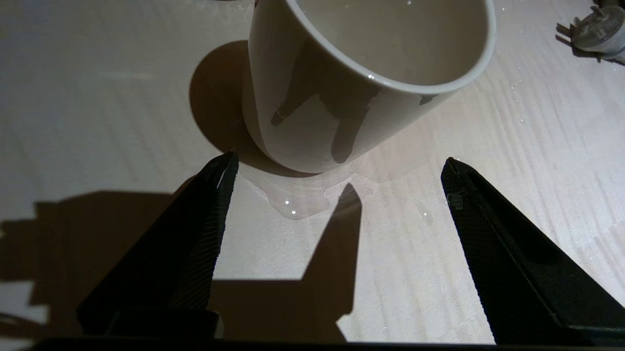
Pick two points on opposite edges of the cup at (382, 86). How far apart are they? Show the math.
Actual size ≈ 7.3 cm
Edges: (253, 86), (464, 86)
Size in the image = 464 - 253 = 211 px
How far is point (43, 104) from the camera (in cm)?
15.5
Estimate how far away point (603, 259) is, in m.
0.242
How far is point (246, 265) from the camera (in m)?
0.163
